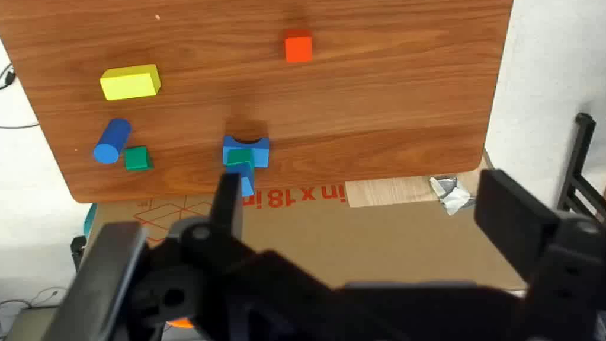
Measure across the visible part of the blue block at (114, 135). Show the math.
Actual size: about 6.3 cm
Edge pixels: (101, 162), (123, 119)
Apparent size = sqrt((123 - 101)^2 + (162 - 119)^2) = 48 px
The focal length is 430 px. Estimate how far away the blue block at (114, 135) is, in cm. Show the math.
Depth = focal length * actual size / apparent size = 430 * 6.3 / 48 = 56.4 cm
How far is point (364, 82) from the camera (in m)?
0.545
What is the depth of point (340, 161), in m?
0.614
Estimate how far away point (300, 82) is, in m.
0.542
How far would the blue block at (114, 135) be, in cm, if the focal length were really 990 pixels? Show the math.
Depth = focal length * actual size / apparent size = 990 * 6.3 / 48 = 129.9 cm
